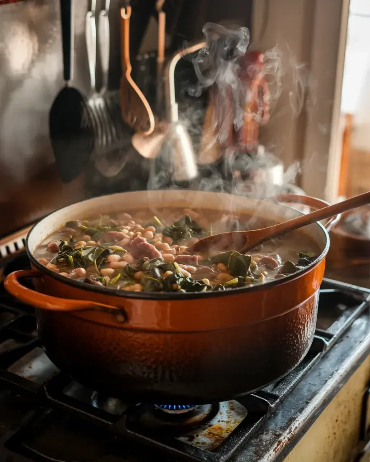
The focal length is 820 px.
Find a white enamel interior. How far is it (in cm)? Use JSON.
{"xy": [168, 200], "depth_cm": 100.3}
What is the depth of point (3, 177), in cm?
102.2
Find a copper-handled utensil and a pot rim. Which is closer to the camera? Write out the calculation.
Copper-handled utensil: at (130, 89), depth ~ 113.0 cm
Pot rim: at (169, 295), depth ~ 71.6 cm
Comparison: 71.6 < 113.0
Closer to the camera: pot rim
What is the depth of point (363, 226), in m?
1.136
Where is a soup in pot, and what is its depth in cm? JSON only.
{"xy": [166, 252], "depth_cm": 89.1}
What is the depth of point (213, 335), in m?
0.733
